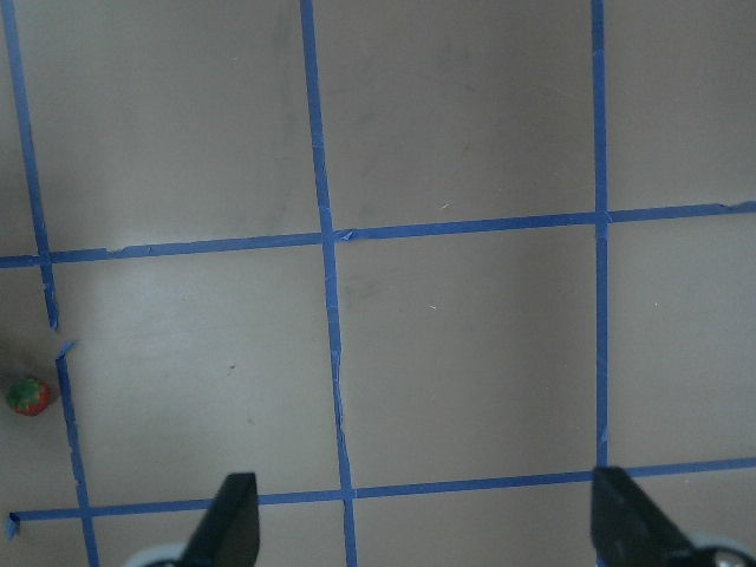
29 inches forward along the gripper axis — would that still leave it short of the small red strawberry? Format: JSON
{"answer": false}

left or right to line up w/ the small red strawberry? Format: JSON
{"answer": "left"}

